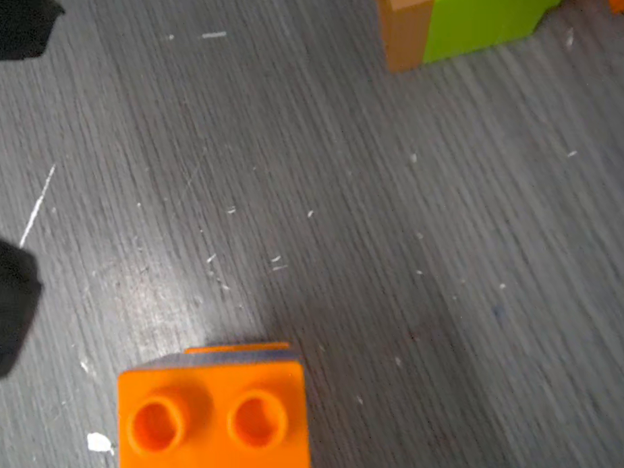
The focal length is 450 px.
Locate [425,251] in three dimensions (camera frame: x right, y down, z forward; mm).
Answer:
(31, 5, 137)

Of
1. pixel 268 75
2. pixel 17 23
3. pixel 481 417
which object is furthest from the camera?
pixel 268 75

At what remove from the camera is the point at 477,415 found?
12.9 cm

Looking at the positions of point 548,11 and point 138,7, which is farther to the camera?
point 138,7

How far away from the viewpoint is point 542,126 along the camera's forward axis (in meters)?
0.14

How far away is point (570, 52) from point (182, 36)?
4.71 inches

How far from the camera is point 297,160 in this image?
0.481ft

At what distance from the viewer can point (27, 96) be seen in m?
0.17

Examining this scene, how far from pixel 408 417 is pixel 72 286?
12.0 centimetres

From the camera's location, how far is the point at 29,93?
0.555 ft

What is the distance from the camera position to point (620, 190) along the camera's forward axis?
0.431ft

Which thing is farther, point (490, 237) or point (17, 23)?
point (490, 237)

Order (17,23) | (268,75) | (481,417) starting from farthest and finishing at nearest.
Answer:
(268,75)
(481,417)
(17,23)

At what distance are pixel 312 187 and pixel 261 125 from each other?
0.03 m

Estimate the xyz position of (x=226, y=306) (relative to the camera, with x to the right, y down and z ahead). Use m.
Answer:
(-0.029, 0.022, 0.144)

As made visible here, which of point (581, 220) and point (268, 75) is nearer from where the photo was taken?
point (581, 220)

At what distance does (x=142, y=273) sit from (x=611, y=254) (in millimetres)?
136

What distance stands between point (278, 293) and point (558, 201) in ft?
0.26

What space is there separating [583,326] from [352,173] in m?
0.07

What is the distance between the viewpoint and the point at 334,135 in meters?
0.15

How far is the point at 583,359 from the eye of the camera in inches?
4.99

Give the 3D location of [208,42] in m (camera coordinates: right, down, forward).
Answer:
(-0.038, -0.063, 0.158)

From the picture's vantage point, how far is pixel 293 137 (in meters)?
0.15
